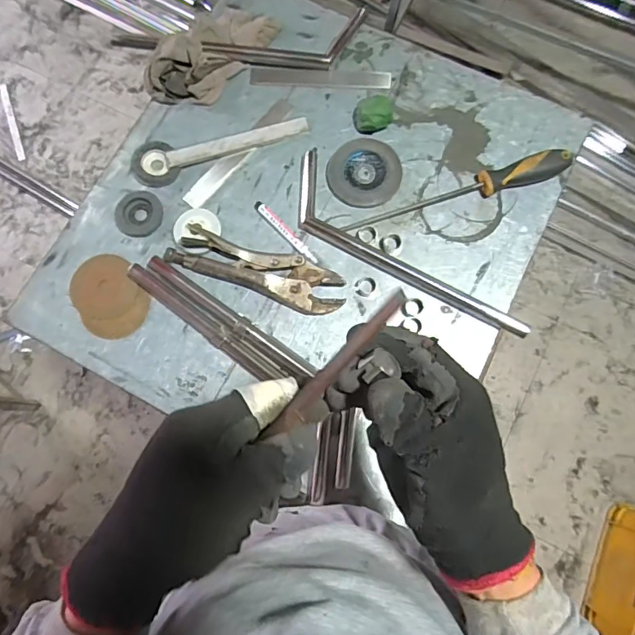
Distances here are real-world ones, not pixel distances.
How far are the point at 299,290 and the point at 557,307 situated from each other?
122.6 centimetres

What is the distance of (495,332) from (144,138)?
1.726 feet

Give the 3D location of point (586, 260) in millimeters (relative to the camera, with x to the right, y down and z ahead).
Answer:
(874, -184, 1526)

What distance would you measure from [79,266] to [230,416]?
434mm

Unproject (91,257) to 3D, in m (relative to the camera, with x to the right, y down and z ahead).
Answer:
(-0.291, -0.077, 0.605)

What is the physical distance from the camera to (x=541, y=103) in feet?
2.10

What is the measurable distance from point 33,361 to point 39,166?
0.69 meters

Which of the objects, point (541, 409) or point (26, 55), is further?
point (26, 55)

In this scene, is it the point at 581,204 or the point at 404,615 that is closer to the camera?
the point at 404,615

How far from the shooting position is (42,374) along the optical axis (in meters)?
1.45

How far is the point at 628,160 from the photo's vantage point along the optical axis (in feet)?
5.32

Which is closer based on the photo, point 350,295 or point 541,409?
point 350,295

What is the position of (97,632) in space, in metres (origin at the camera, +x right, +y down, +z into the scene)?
(-0.123, 0.176, 0.263)

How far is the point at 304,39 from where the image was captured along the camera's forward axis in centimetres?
67.0

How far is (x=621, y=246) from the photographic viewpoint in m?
1.52

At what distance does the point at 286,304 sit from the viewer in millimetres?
576

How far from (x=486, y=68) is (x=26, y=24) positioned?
1.75 meters

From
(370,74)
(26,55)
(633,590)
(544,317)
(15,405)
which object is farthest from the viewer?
(26,55)

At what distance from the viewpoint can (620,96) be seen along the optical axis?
68.48 inches

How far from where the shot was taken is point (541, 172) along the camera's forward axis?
59.0cm

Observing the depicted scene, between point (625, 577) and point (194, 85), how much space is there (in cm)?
145.3

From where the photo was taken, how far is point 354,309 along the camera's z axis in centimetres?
58.2

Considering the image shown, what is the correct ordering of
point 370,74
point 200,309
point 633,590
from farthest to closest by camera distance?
1. point 633,590
2. point 370,74
3. point 200,309
